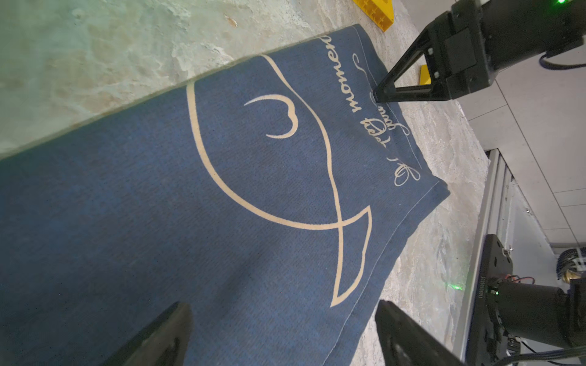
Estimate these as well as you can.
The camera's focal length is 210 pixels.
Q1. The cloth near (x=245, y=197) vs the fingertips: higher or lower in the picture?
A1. higher

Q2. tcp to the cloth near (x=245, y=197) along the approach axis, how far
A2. 6.2 centimetres

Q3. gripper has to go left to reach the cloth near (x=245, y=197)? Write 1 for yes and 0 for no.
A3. 1

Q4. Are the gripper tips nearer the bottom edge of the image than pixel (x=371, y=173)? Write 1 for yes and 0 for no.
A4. 1

